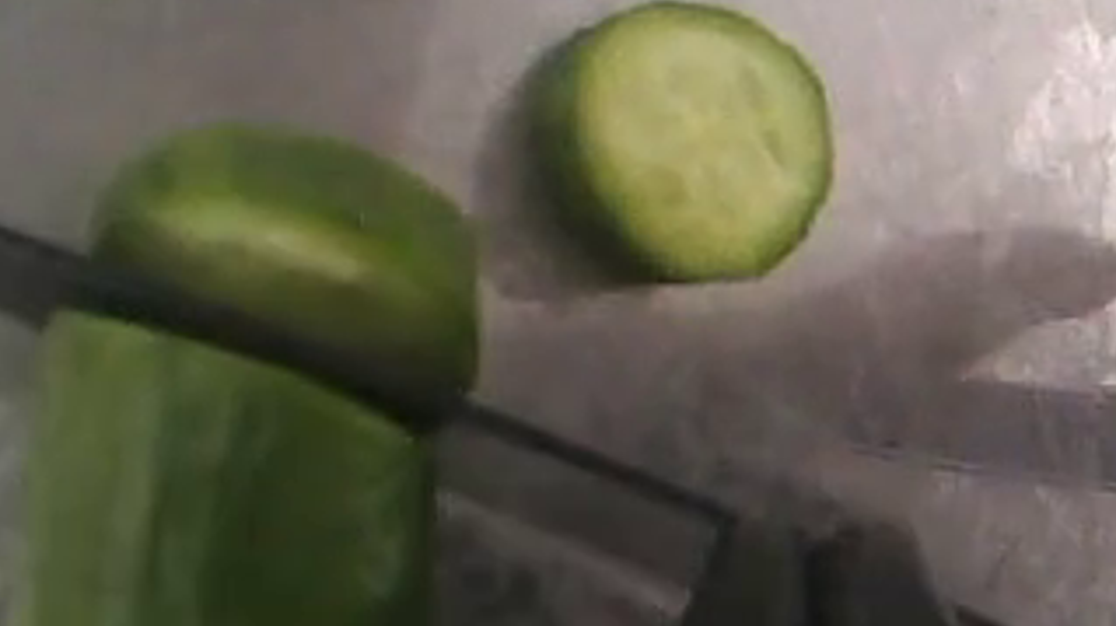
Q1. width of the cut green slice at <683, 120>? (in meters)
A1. 0.021 meters

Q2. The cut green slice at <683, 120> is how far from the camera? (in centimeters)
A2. 12.0 centimeters

